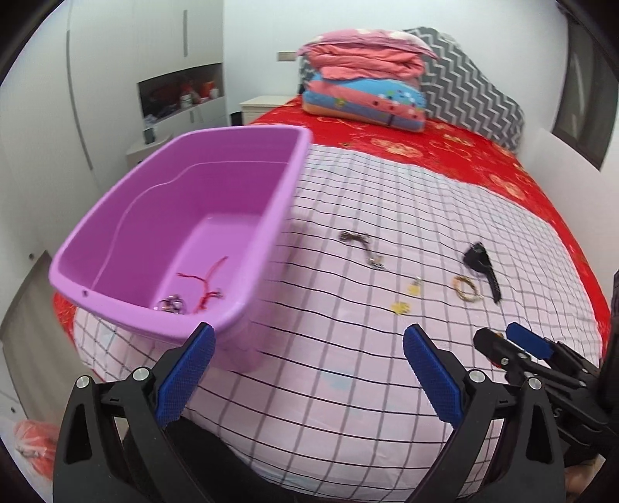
I want the one farther from the camera, the pillow seen at 364,89 or the grey zigzag blanket seen at 464,93. Answer in JSON. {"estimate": "grey zigzag blanket"}
Estimate depth: the pink checked cloth seen at 348,387. Give it in m. Answer in JSON. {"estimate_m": 0.266}
Between pixel 235,65 and the purple plastic bin seen at 128,217, which is further from where the shot was taken? Answer in JSON. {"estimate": "pixel 235,65"}
Does pixel 290,299 lie beyond 0.17 m of the camera? Answer in JSON. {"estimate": true}
Quick one: pixel 279,86 nearer the lens than pixel 132,185? Answer in JSON. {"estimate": false}
Pixel 158,325 and pixel 203,307: which of them is farther from the lens? Answer in JSON. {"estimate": "pixel 203,307"}
